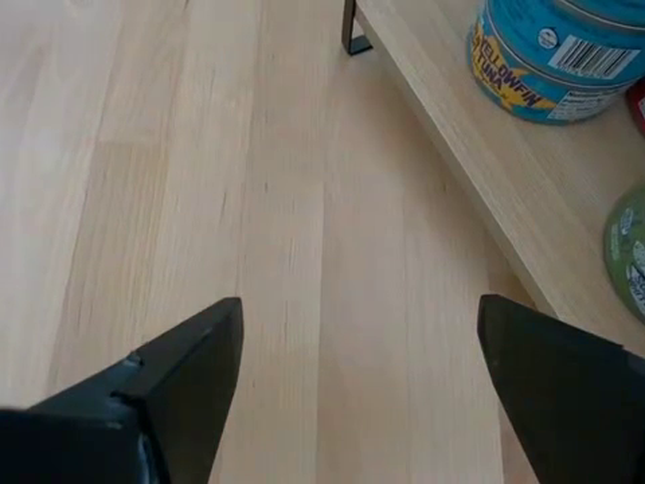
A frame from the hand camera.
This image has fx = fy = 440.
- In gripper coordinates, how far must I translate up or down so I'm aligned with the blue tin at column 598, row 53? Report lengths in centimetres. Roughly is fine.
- Up 7 centimeters.
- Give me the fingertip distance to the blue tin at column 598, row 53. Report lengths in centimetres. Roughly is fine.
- ~15 centimeters.
